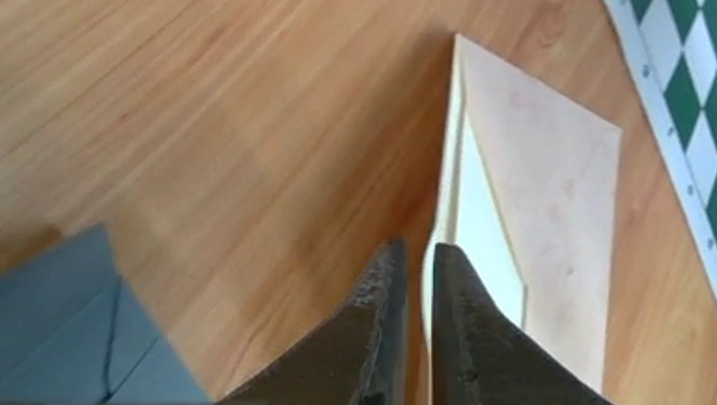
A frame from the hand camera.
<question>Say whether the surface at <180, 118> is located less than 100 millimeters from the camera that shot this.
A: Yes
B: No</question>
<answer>B</answer>
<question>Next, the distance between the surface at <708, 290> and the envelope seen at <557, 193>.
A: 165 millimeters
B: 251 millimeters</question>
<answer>A</answer>
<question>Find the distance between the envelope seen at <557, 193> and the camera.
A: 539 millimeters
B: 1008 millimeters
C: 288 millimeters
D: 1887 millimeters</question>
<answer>C</answer>
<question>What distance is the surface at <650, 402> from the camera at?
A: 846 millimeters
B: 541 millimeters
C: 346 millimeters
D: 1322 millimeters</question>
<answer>C</answer>
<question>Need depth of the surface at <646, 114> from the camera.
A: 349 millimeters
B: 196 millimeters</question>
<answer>A</answer>
